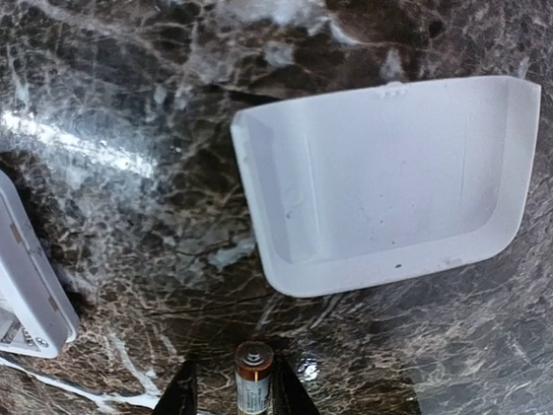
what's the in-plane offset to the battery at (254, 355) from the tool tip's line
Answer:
0.5 centimeters to the right and 1.4 centimeters up
